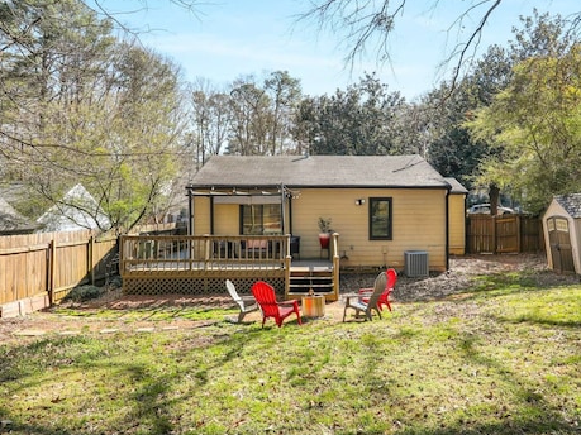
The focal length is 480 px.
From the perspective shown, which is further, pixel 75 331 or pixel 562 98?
pixel 562 98

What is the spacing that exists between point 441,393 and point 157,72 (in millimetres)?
25982

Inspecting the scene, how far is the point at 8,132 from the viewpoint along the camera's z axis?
736 cm

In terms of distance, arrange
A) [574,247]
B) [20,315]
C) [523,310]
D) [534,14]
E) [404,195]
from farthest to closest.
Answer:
1. [534,14]
2. [404,195]
3. [574,247]
4. [20,315]
5. [523,310]

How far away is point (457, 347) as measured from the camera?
6.15m

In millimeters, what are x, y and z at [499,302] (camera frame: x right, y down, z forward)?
(4173, 1705, 9404)

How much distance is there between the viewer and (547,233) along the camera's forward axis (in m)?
14.2

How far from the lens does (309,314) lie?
31.7 feet

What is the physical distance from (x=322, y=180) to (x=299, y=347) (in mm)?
9052

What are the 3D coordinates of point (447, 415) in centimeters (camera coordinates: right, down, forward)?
(140, 176, 425)

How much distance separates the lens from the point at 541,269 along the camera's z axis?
14.9 meters

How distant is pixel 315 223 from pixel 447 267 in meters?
4.48

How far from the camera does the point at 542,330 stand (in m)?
6.54

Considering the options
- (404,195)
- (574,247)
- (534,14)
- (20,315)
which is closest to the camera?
(20,315)

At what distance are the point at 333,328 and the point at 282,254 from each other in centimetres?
486

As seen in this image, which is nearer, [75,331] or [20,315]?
[75,331]

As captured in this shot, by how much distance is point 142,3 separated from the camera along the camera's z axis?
17.6 feet

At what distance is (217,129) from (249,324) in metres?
27.1

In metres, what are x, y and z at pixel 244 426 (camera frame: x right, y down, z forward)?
(-0.39, 1.84, 4.34)

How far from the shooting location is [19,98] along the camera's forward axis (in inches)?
289

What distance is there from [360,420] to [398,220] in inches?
446

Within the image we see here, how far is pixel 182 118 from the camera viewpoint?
2759 cm

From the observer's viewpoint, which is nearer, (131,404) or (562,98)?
(131,404)
